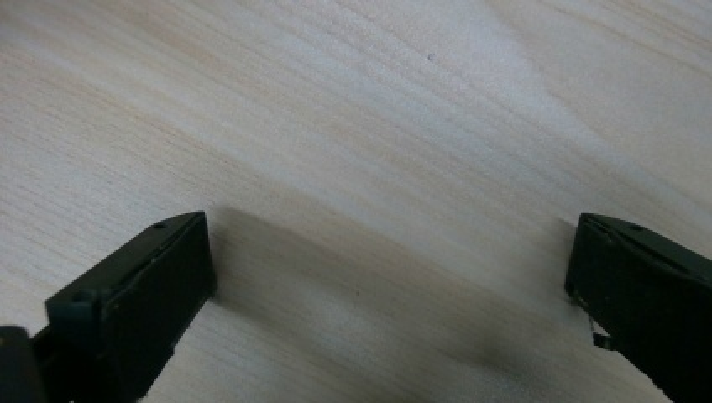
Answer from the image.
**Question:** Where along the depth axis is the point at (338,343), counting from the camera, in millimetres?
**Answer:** 94 mm.

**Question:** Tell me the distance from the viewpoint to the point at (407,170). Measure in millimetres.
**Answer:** 94 mm.

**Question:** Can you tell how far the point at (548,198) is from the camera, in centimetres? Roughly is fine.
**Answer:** 9 cm.

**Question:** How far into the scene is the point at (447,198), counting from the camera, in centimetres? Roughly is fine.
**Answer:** 9 cm.

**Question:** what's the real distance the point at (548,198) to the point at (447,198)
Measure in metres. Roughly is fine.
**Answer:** 0.03 m.

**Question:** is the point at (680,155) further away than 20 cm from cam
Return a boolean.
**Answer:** False

